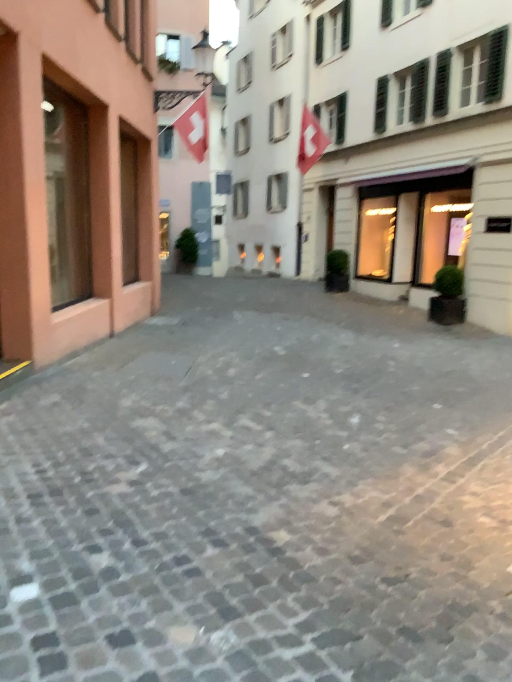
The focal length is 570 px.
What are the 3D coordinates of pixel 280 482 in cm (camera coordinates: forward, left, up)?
(343, -15, -90)

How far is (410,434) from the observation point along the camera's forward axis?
4.86 meters

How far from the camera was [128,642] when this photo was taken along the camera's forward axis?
5.98 ft

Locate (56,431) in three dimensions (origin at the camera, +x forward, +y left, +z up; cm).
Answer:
(387, 135, -67)

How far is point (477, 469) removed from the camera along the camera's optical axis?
13.4 feet

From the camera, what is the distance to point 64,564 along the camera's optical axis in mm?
2250

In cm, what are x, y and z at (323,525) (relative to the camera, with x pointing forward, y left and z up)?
(292, -35, -98)

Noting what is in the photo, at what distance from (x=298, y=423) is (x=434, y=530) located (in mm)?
1926

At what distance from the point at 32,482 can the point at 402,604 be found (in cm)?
195

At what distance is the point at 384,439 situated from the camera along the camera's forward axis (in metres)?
4.63

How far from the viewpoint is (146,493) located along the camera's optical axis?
9.89 feet

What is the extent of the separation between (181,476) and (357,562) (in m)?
1.17

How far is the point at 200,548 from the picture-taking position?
2.49 m

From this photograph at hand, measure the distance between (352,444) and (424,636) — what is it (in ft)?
7.86

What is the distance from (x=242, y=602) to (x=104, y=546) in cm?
67

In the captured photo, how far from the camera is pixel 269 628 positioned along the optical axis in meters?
1.98

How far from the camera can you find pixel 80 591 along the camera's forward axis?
6.82ft
